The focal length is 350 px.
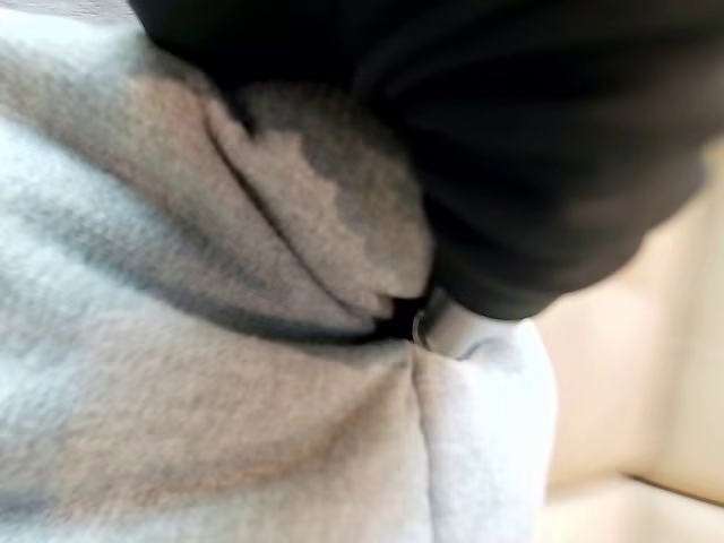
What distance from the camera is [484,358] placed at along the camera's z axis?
0.096 m

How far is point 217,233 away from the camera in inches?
2.47

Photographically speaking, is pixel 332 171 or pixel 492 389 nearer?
pixel 332 171

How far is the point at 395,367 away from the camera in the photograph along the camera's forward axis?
87mm

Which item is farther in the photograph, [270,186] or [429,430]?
[429,430]

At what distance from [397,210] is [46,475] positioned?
0.253 feet

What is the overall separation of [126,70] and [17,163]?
0.025 metres

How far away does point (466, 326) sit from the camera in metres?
0.079

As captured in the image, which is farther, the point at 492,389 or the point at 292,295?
the point at 492,389

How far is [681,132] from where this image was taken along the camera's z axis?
0.139 feet

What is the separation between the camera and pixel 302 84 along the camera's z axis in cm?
6.3

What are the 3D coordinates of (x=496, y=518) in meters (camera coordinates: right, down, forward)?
(0.030, 0.053, 0.084)

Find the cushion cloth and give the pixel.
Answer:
(171,375)

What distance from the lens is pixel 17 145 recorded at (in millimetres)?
63

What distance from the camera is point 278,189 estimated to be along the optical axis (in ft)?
0.201

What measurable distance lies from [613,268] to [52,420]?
0.099 meters

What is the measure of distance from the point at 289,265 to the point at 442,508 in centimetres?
6.4

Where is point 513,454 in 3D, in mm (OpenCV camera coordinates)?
(36, 41, 90)
